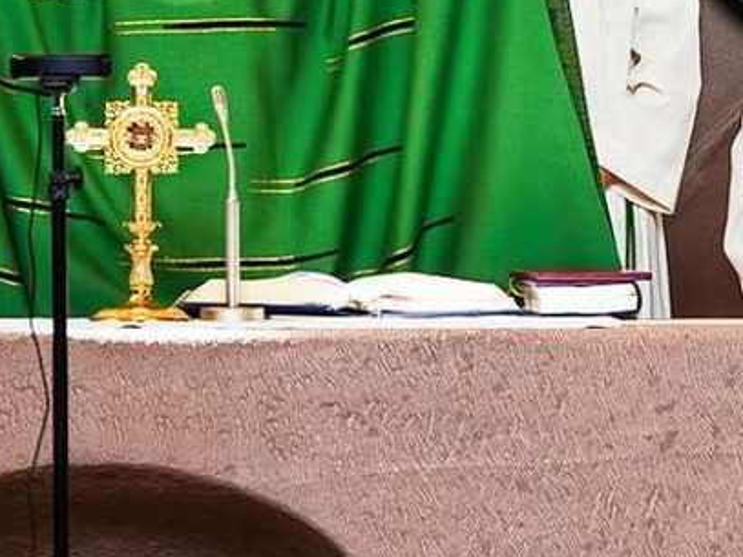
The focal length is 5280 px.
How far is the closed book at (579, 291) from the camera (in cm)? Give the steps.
Edge pixels: (511, 282), (649, 281)
Actual size across the view: about 22.5 cm
Apparent size = sqrt((649 - 511)^2 + (282 - 281)^2) = 138 px
Depth = focal length * actual size / apparent size = 5280 * 22.5 / 138 = 860.9 cm
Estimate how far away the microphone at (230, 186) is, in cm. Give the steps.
Edge pixels: (220, 85), (236, 313)
Actual size across the view: about 38.0 cm
Apparent size = sqrt((236 - 220)^2 + (313 - 85)^2) = 229 px
Depth = focal length * actual size / apparent size = 5280 * 38.0 / 229 = 876.2 cm
